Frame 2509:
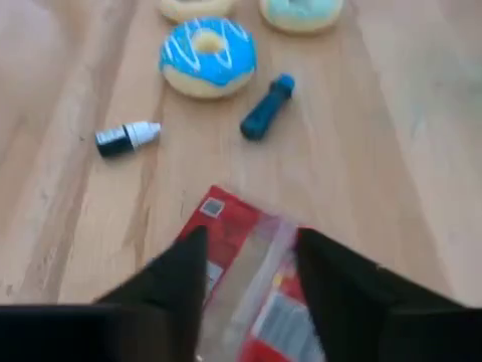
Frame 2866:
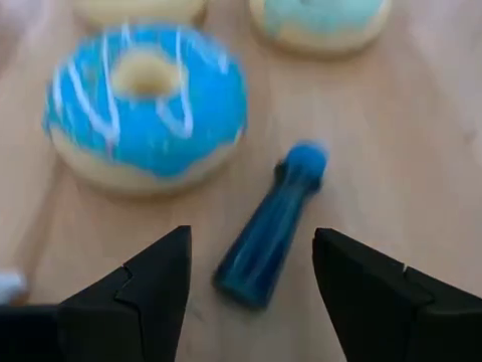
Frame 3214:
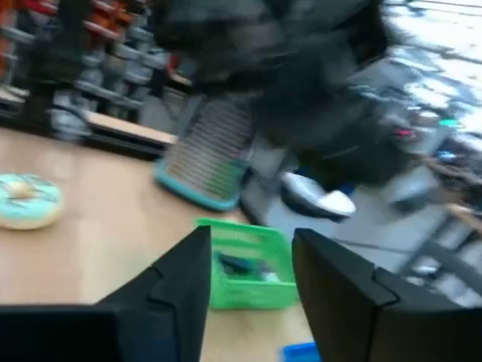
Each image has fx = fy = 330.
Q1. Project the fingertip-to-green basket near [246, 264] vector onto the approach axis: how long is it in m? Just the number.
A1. 0.292

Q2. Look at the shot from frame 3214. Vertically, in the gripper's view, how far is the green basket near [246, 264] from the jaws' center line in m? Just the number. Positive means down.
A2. 0.213

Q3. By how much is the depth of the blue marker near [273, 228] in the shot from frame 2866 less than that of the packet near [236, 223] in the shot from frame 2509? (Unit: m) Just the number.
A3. 0.107

